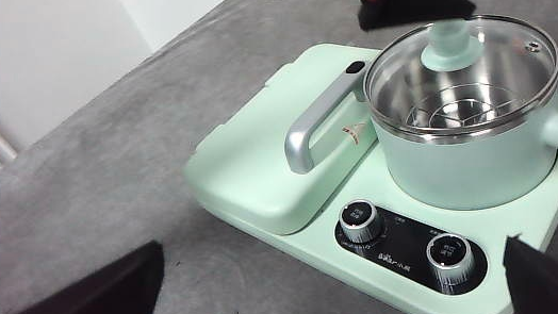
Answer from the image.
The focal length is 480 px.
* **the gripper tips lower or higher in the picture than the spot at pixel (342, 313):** higher
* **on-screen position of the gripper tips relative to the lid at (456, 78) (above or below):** below
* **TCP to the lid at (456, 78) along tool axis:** 0.28 m
